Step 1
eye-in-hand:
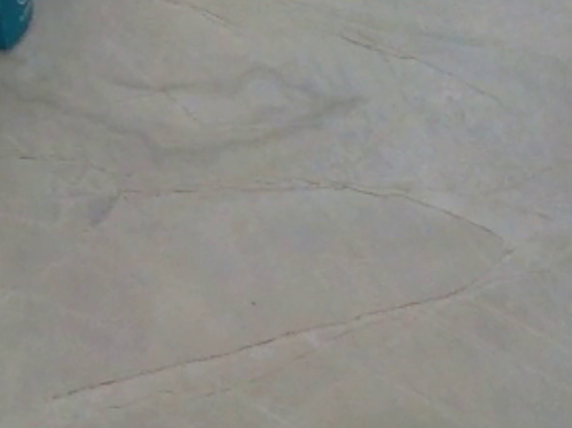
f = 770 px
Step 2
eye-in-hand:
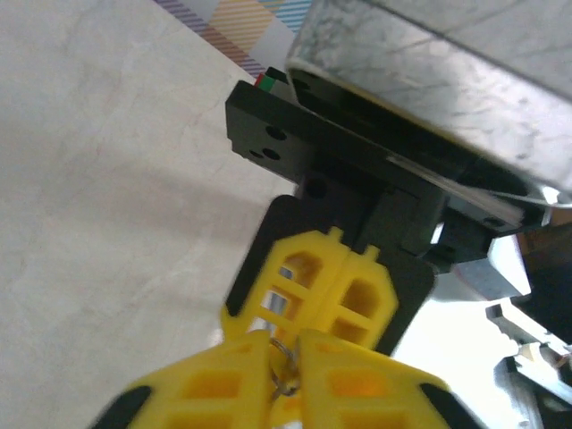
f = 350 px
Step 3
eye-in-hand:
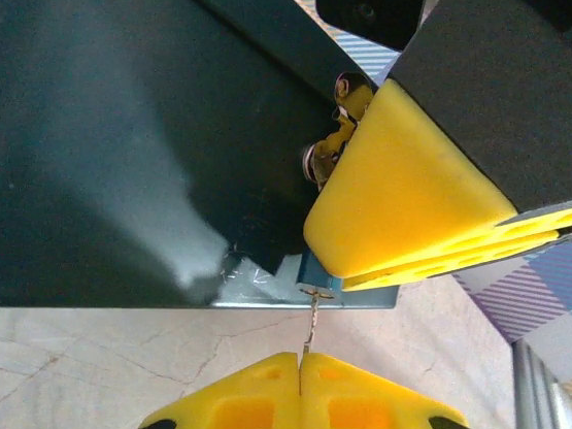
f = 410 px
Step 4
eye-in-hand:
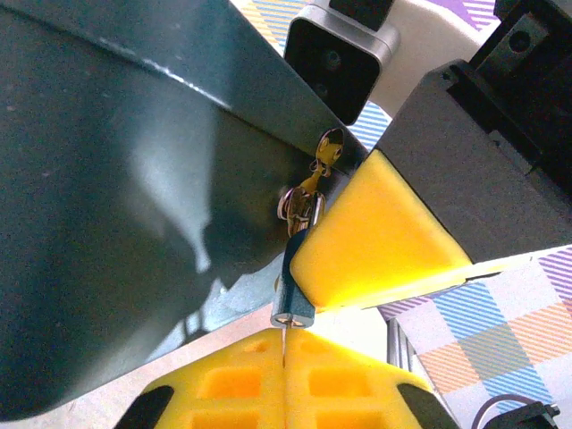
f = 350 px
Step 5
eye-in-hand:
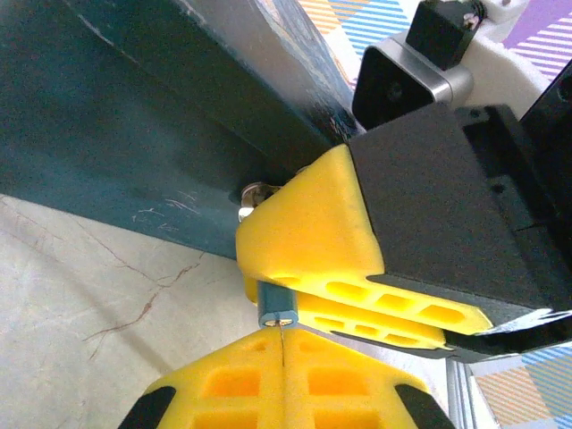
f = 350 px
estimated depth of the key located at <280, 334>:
9 centimeters.
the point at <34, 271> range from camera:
9 centimeters.
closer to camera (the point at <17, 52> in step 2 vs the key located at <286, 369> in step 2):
The key located at <286, 369> in step 2.
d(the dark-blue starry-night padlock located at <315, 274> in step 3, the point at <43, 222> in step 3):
5 centimeters.
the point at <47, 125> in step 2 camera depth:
35 centimeters.
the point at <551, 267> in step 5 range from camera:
8 centimeters.
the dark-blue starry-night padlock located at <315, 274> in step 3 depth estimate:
9 centimeters.
